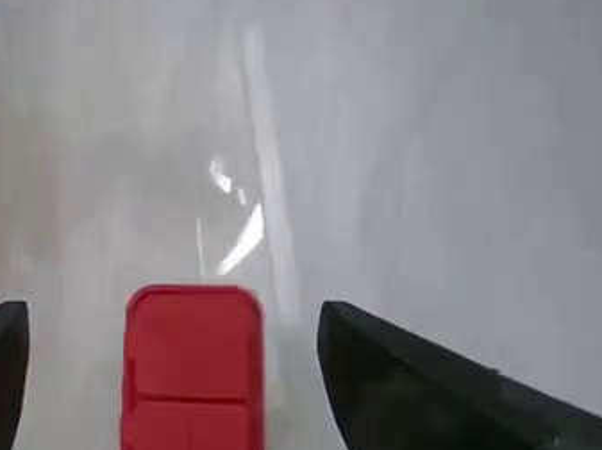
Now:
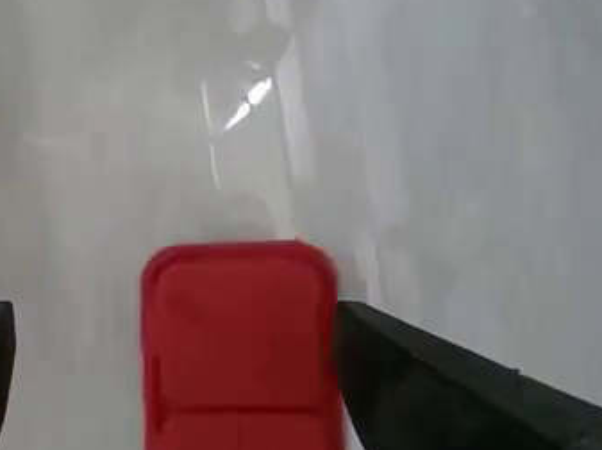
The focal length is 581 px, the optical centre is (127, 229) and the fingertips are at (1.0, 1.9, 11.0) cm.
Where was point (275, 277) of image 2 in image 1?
[221, 310]
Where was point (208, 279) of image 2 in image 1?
[173, 304]
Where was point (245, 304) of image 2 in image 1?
[198, 323]
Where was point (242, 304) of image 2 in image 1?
[195, 323]
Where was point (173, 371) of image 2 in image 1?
[144, 369]
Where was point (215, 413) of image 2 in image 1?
[173, 401]
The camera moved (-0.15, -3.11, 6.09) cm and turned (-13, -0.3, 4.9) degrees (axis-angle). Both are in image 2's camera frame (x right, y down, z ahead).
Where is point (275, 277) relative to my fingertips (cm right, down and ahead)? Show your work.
In image 1: (221, 310)
Lens distortion: small
Corrected for the turn = (221, 310) rotated by (13, 0.3, -4.9) degrees = (225, 169)
Shift in y = 169 - 277 = -108 px
Pixels from centre = 169 - 229 = -60 px
Depth = (focal length * move down - pixels from centre * move ahead) / shift = (581 * (-3.11) - (-60) * 6.09) / (-108) = (-1806.91 - (-365.4)) / (-108) = -1441.51 / (-108) = 13.3 cm
Right of the camera = (x - centre x) * depth / focal length = (275 - 127) * 13.3 / 581 = 3.4 cm
Down from the camera = (y - centre y) * depth / focal length = (277 - 229) * 13.3 / 581 = 1.1 cm
From the fingertips = (right, down, depth) - fingertips = (3.4, 1.1, 13.3) - (1.0, 1.9, 11.0) = (2.4, -0.8, 2.3) cm
Between the fingers? no
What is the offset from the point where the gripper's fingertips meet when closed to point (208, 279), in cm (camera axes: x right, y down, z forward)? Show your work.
In image 1: (173, 304)
Lens distortion: small
Corrected for the turn = (173, 304) rotated by (13, 0.3, -4.9) degrees = (177, 167)
Shift in y = 167 - 279 = -112 px
Pixels from centre = 167 - 229 = -62 px
Depth = (focal length * move down - pixels from centre * move ahead) / shift = (581 * (-3.11) - (-62) * 6.09) / (-112) = (-1806.91 - (-377.58)) / (-112) = -1429.33 / (-112) = 12.8 cm
Right of the camera = (x - centre x) * depth / focal length = (208 - 127) * 12.8 / 581 = 1.8 cm
Down from the camera = (y - centre y) * depth / focal length = (279 - 229) * 12.8 / 581 = 1.1 cm
From the fingertips = (right, down, depth) - fingertips = (1.8, 1.1, 12.8) - (1.0, 1.9, 11.0) = (0.8, -0.8, 1.8) cm
Between the fingers? no
